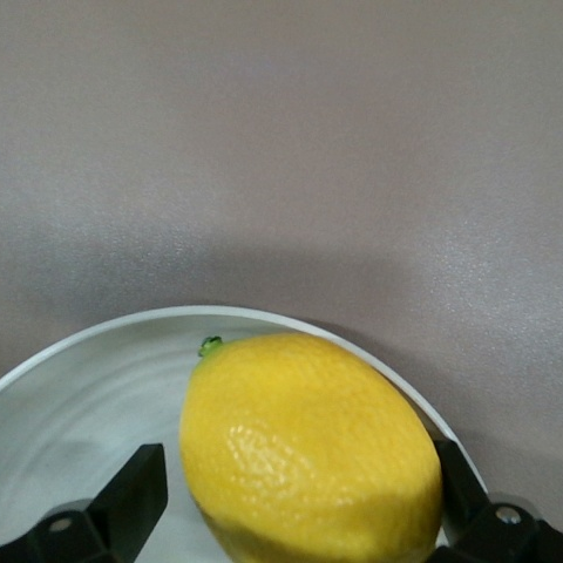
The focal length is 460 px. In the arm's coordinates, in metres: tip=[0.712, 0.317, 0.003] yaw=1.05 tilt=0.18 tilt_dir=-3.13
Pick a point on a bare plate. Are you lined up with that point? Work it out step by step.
Bare plate: at (43, 439)
Where the gripper would land: (300, 448)
Offset right in the image ≈ -0.089 m
Offset up in the image ≈ 0.007 m
Image right, in the arm's axes = (cos(yaw), sin(yaw)) = (cos(1.05), sin(1.05)) = (0.498, 0.867)
Image up, in the arm's axes = (-sin(yaw), cos(yaw)) = (-0.867, 0.498)
Move = offset right * image right + offset up * image up = -0.089 * (0.498, 0.867) + 0.007 * (-0.867, 0.498) = (-0.050, -0.074) m
New position = tip + move = (0.712, 0.317) + (-0.050, -0.074) = (0.662, 0.243) m
Length of the move = sqrt((-0.050)^2 + (-0.074)^2) = 0.089 m
Lined up (within 0.02 m)? 0.089 >= 0.02, so no
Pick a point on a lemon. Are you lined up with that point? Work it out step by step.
Lemon: at (310, 462)
Where the gripper would land: (300, 448)
Offset right in the image ≈ 0.010 m
Offset up in the image ≈ 0.013 m (as if seen from straight overhead; perspective puts the point's pixel below the landing spot)
Image right, in the arm's axes = (cos(yaw), sin(yaw)) = (cos(1.05), sin(1.05)) = (0.498, 0.867)
Image up, in the arm's axes = (-sin(yaw), cos(yaw)) = (-0.867, 0.498)
Move = offset right * image right + offset up * image up = 0.010 * (0.498, 0.867) + 0.013 * (-0.867, 0.498) = (-0.006, 0.015) m
New position = tip + move = (0.712, 0.317) + (-0.006, 0.015) = (0.706, 0.332) m
Length of the move = sqrt((-0.006)^2 + 0.015^2) = 0.016 m
Lined up (within 0.02 m)? 0.016 < 0.02, so yes
